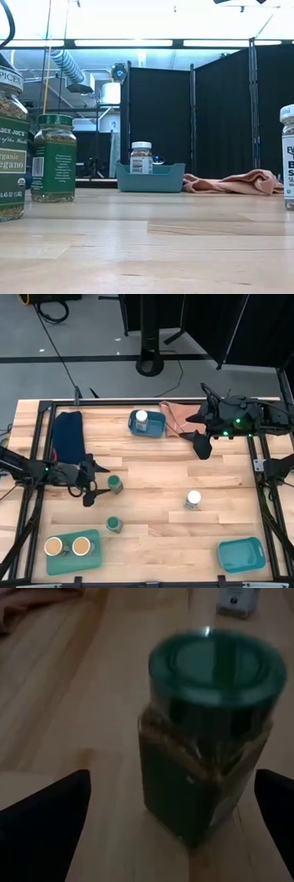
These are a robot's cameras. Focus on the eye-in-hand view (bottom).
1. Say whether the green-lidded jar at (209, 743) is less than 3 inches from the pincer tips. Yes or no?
Yes.
